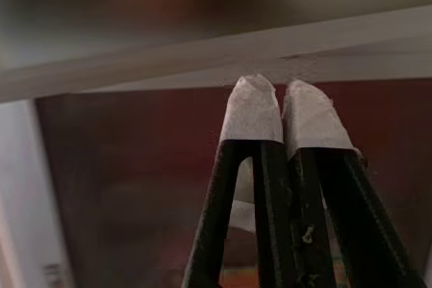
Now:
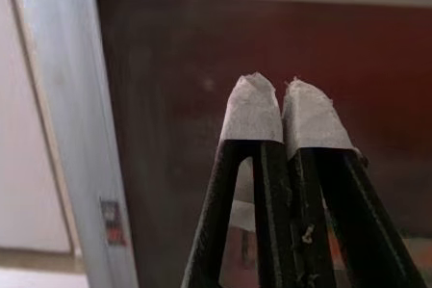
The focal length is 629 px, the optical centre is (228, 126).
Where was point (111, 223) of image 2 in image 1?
[55, 284]
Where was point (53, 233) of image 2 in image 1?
out of view
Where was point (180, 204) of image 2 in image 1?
[114, 261]
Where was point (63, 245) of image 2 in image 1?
out of view
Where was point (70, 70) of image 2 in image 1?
[14, 159]
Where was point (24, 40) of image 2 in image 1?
out of view
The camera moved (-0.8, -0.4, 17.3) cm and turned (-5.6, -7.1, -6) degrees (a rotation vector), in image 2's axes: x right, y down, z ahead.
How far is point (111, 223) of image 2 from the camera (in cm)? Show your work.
Match in image 1: (55, 284)
Lens distortion: small
Without the rotation = (55, 284) rotated by (5.6, 7.1, 6) degrees = (127, 203)
Shift in y = 203 - 223 = -20 px
Pixels from centre = 203 - 126 = 77 px
Depth = (focal length * move down - pixels from centre * move ahead) / shift = (629 * (-0.4) - 77 * 17.3) / (-20) = (-251.6 - 1332.1) / (-20) = -1583.7 / (-20) = 79.2 cm
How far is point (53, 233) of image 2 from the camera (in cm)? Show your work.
Match in image 1: out of view, so can't triangulate
Estimated depth ~ 117.8 cm
